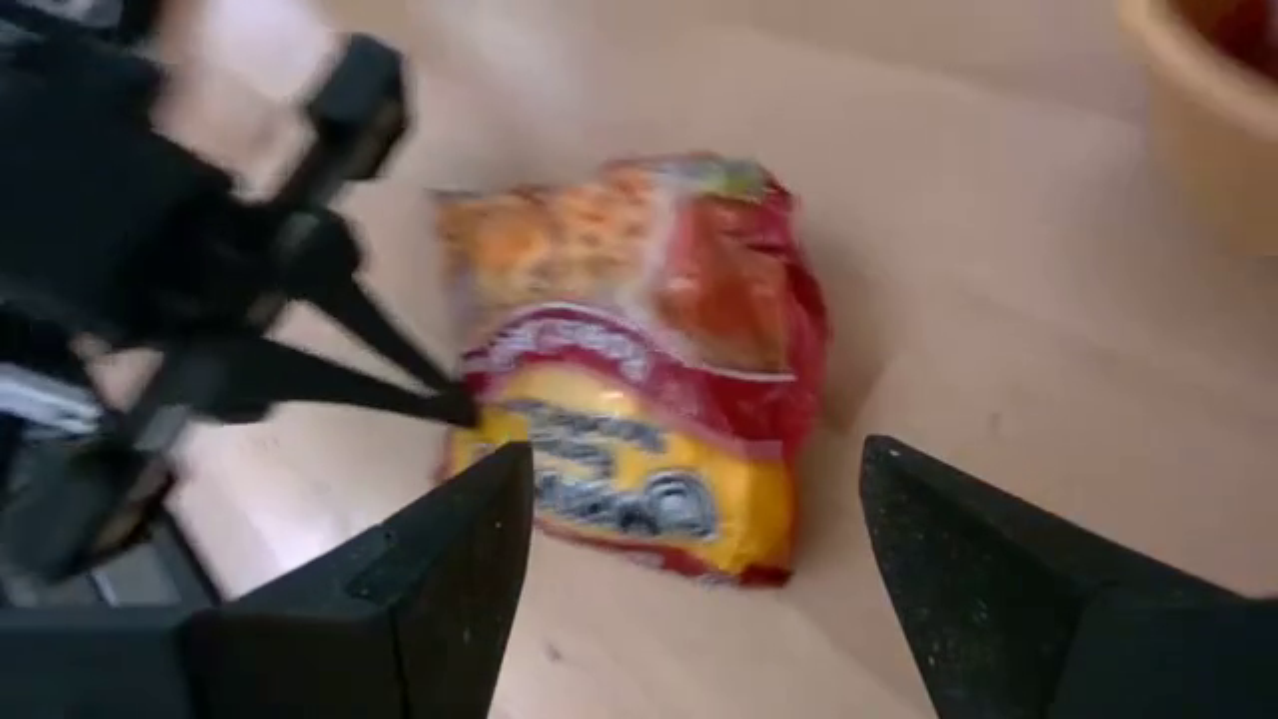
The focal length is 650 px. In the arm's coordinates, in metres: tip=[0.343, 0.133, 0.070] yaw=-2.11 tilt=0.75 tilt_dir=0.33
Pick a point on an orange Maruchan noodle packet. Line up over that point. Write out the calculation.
Orange Maruchan noodle packet: pixel (641, 310)
Where the gripper would land: (851, 453)
Error right in the picture ≈ -0.044 m
Error up in the picture ≈ 0.038 m
Picture right, in the arm's axes = (cos(yaw), sin(yaw)) = (cos(-2.11), sin(-2.11)) = (-0.513, -0.858)
Picture up, in the arm's axes = (-sin(yaw), cos(yaw)) = (0.858, -0.513)
Move = error right × picture right + error up × picture up = -0.044 × (-0.513, -0.858) + 0.038 × (0.858, -0.513) = (0.055, 0.018) m
Target = tip + move = (0.343, 0.133) + (0.055, 0.018) = (0.398, 0.151) m
Length of the move = √(0.055² + 0.018²) = 0.058 m
Already lined up (within 0.02 m)? 0.058 ≥ 0.02, so no
